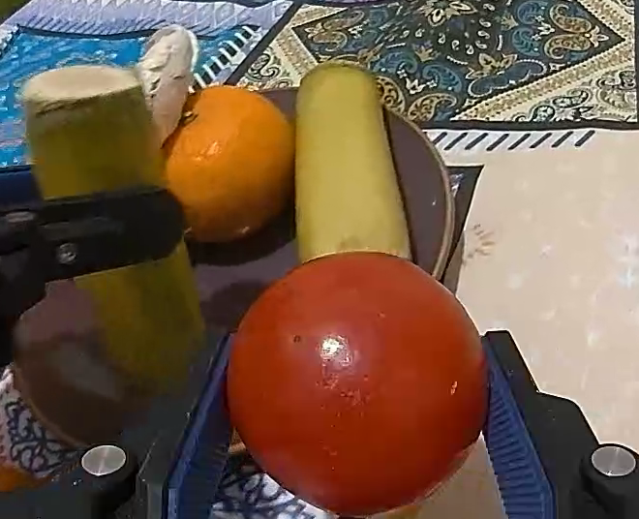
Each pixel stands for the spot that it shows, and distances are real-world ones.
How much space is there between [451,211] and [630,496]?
14.9cm

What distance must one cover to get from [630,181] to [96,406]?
22.3 centimetres

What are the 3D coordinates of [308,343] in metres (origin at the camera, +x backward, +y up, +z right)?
(-0.094, -0.013, -0.002)

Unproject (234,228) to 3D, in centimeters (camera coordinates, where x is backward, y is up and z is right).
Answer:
(-22.7, 1.1, -3.2)

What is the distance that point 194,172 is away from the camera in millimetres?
215

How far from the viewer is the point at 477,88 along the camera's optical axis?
0.951 ft

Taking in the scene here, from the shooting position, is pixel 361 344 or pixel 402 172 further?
pixel 402 172

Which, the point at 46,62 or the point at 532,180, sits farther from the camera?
the point at 46,62

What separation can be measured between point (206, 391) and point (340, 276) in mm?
30

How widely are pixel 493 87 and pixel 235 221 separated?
153 mm

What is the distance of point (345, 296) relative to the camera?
9.8 cm

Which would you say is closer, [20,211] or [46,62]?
[20,211]

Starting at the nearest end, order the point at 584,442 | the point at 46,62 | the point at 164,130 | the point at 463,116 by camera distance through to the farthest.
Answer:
the point at 584,442 < the point at 164,130 < the point at 463,116 < the point at 46,62

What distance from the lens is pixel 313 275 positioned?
0.343 ft

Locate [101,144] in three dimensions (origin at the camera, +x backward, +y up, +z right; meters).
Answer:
(-0.137, 0.027, -0.053)

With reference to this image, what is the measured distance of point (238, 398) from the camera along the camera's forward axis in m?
0.10

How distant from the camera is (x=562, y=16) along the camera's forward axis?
306mm

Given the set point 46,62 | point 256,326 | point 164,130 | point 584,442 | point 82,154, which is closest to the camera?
point 584,442

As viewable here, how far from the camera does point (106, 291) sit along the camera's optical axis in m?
0.17

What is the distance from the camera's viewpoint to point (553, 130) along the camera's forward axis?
9.87 inches

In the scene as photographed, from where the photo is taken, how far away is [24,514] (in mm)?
70

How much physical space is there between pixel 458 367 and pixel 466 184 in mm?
161

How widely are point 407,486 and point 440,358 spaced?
2.2cm
